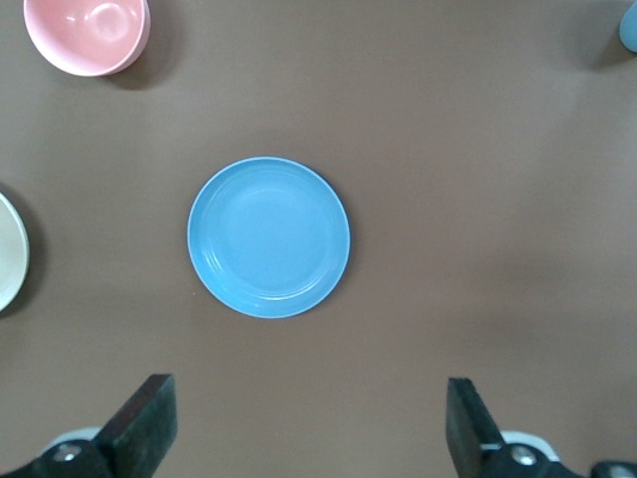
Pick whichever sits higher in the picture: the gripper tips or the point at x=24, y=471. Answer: the gripper tips
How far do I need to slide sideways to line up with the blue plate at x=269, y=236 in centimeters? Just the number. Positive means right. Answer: -8.1
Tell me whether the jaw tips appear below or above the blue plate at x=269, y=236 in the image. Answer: below
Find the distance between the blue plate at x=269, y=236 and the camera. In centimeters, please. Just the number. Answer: 58.1
